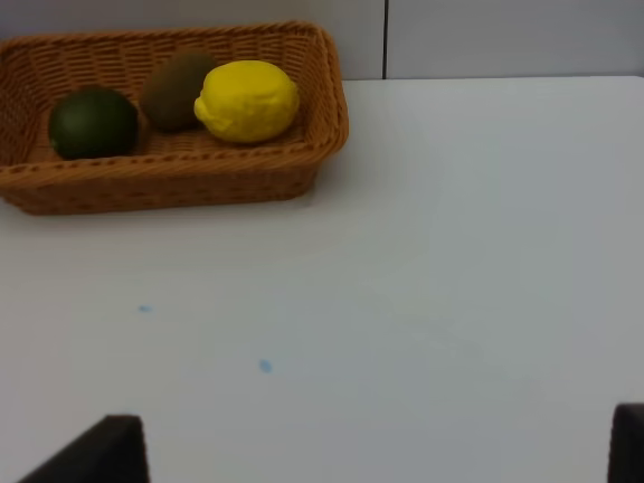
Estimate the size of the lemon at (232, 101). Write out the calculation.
True size ≈ 8.3 cm
Endpoints: (196, 101), (297, 101)
Size in the image = 297 - 196 = 101 px
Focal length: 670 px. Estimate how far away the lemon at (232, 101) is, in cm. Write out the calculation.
Distance = focal length · true size / size in the image = 670 · 8.3 / 101 = 55.1 cm
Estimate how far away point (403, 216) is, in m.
0.54
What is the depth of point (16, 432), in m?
0.41
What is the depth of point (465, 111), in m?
0.64
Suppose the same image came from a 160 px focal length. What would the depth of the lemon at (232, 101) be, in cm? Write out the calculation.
Distance = focal length · true size / size in the image = 160 · 8.3 / 101 = 13.1 cm
